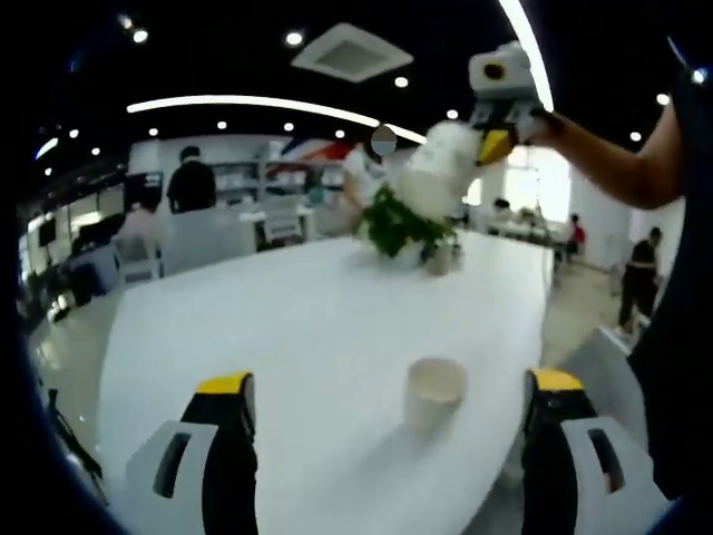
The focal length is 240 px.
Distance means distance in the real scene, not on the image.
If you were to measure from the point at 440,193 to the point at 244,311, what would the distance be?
0.582m

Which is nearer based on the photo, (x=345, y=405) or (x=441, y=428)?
(x=441, y=428)

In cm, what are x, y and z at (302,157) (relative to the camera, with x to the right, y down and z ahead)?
(-188.8, -281.1, 502.8)

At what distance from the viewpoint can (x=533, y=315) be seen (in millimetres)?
583

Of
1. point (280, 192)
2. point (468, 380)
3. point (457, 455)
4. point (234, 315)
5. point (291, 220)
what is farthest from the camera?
point (280, 192)

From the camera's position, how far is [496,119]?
204mm

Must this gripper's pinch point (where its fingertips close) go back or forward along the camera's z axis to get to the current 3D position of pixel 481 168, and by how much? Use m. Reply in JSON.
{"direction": "forward", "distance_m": 0.079}

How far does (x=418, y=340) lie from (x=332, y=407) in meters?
0.243

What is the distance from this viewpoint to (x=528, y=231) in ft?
9.195

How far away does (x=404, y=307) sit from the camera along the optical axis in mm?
638

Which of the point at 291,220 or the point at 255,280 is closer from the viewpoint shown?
the point at 255,280

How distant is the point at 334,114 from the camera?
3.545 m

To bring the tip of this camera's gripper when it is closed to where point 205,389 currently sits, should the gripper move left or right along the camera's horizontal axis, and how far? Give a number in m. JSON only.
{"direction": "left", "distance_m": 0.075}

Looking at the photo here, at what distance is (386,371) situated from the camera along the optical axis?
39.7 cm

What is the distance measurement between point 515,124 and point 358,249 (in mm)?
1054

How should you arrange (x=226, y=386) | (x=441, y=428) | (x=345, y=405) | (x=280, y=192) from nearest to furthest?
(x=226, y=386) → (x=441, y=428) → (x=345, y=405) → (x=280, y=192)

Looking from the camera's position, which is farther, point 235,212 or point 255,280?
point 235,212

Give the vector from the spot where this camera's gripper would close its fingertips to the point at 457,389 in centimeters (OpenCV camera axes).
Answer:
(8.8, 7.8, 10.8)

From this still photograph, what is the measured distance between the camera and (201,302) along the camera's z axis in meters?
0.574

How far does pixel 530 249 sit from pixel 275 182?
199.96 inches

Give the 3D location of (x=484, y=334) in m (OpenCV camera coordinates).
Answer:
(0.242, 0.142, 0.505)

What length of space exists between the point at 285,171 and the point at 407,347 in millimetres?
5496

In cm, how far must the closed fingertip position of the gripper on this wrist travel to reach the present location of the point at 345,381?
28.2

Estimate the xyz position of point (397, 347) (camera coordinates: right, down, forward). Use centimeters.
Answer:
(3.4, 14.9, 46.8)

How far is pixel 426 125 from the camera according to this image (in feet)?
16.250

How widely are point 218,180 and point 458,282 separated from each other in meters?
5.013

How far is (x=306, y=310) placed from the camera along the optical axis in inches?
23.32
